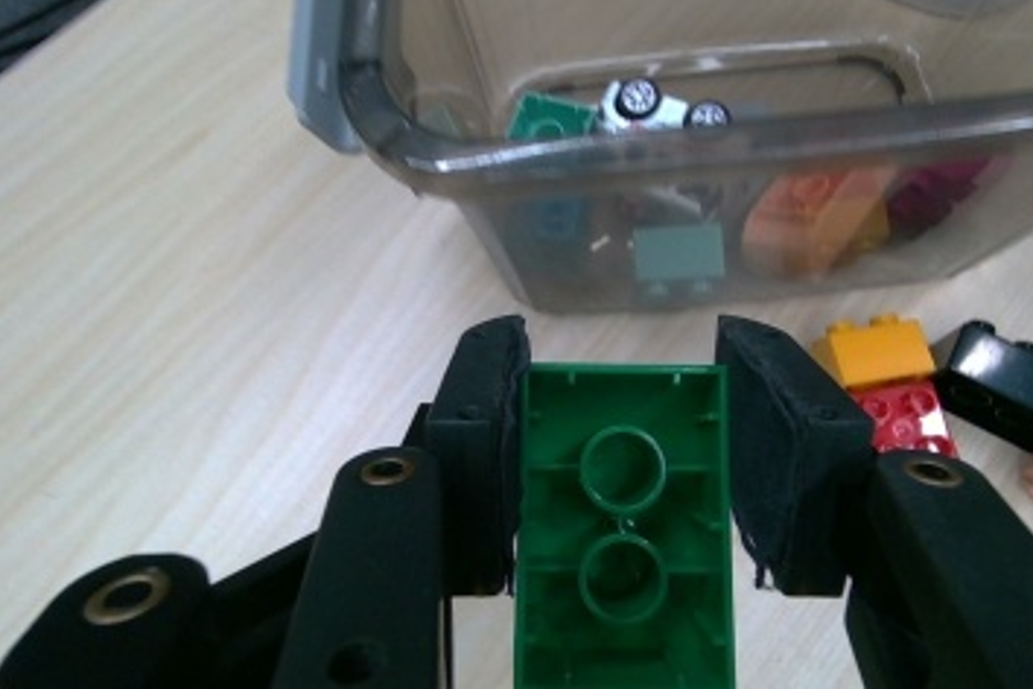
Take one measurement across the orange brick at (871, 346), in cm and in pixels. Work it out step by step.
Actual size ~ 2.1 cm
Opposite edges: (867, 322), (878, 382)
Size in pixels = sqrt((878 - 867)**2 + (382 - 322)**2) = 61 px
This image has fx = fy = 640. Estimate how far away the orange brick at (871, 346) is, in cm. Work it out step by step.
Depth = focal length * actual size / size in pixels = 640 * 2.1 / 61 = 22.0 cm
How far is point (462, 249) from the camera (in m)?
0.273
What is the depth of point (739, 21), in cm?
30.5
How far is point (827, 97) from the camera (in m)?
0.285
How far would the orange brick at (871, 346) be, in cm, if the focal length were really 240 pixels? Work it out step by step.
Depth = focal length * actual size / size in pixels = 240 * 2.1 / 61 = 8.3 cm
